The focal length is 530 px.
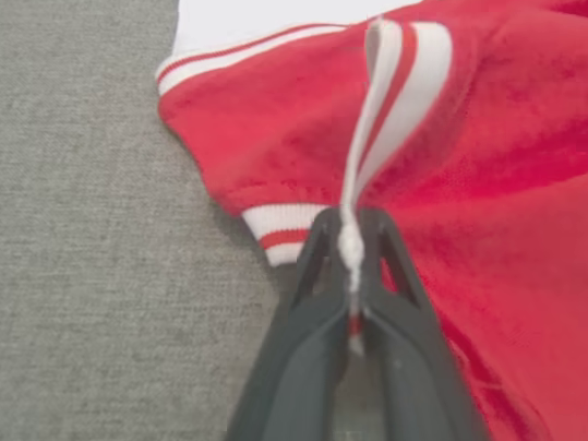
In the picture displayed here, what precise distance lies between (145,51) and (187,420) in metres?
0.131

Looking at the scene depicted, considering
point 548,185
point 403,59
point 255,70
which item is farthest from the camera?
point 255,70

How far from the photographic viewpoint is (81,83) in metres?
0.187

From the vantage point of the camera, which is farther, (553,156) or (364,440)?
(553,156)

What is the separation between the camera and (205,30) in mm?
191

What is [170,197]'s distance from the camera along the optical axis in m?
0.156

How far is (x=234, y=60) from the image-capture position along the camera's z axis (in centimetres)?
17.2

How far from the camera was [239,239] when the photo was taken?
0.147 metres

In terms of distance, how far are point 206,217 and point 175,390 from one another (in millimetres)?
46

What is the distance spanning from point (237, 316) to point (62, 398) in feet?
0.136

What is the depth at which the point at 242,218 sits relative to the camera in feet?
0.494

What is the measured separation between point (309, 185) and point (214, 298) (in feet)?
0.122

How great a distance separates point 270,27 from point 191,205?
7.4cm

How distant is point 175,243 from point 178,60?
0.213 ft

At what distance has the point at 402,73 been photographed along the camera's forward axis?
11.6 cm

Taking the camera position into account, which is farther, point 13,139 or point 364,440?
point 13,139

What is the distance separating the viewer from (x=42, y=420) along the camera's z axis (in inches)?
4.93

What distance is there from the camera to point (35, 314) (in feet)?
0.455

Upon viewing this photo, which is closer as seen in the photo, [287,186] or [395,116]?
[395,116]

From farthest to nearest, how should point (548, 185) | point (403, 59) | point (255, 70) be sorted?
point (255, 70), point (548, 185), point (403, 59)

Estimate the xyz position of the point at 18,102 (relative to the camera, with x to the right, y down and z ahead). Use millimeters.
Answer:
(-89, -39, 183)

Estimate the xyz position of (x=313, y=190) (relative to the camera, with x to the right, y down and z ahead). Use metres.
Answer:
(0.005, -0.008, 0.139)

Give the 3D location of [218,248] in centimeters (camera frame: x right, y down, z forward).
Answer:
(-1.9, 0.7, 14.6)
